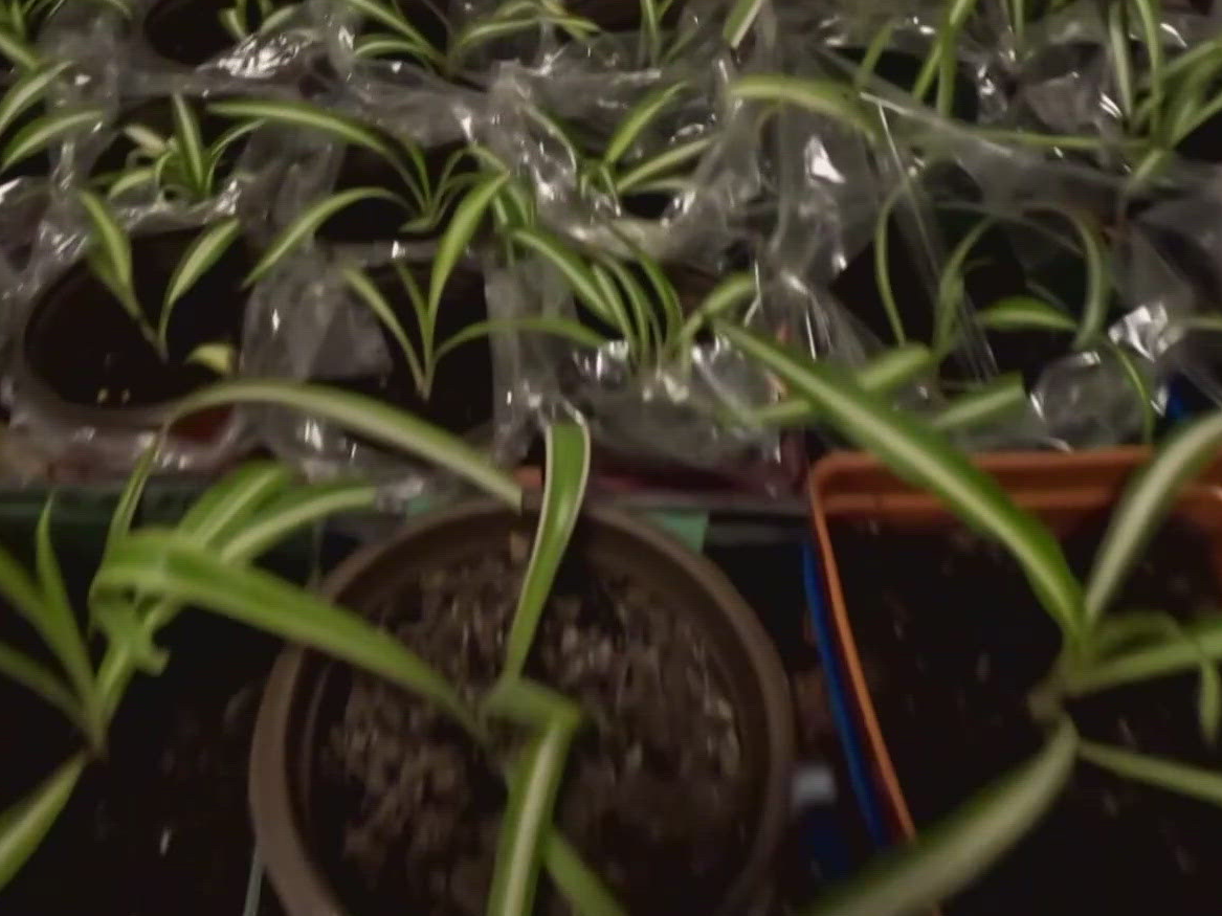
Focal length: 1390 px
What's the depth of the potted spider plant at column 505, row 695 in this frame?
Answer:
The camera is 26.6 centimeters from the potted spider plant at column 505, row 695.
